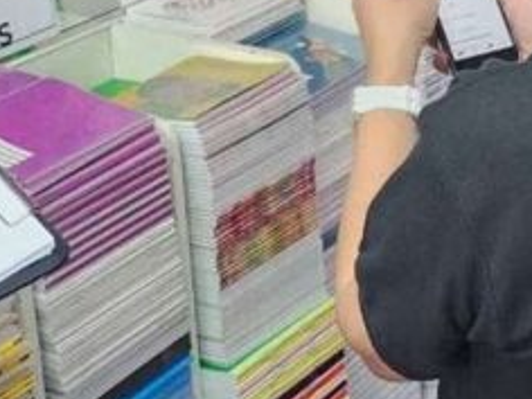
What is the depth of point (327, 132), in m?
2.111
